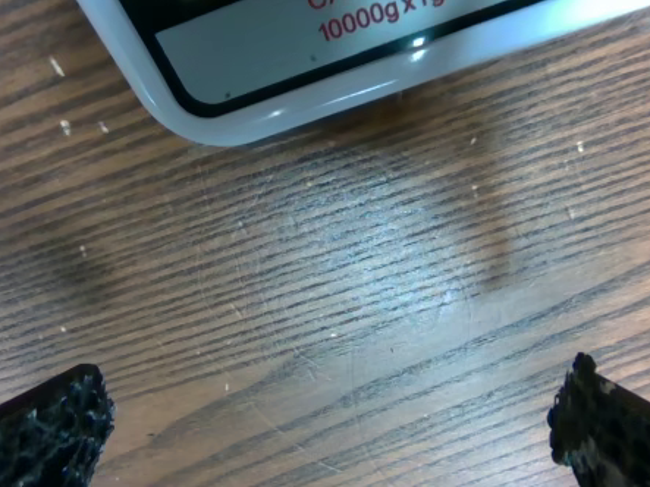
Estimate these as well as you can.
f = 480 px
The scale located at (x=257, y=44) is on the left or the right of the end effector?

left

What depth does the camera see the scale at? Roughly is fine. Don't use digits.

sixty-six millimetres

Using the camera on my hand, how far up or down is the scale from where I point? Roughly is fine. Don't use digits.

sixty-six millimetres up

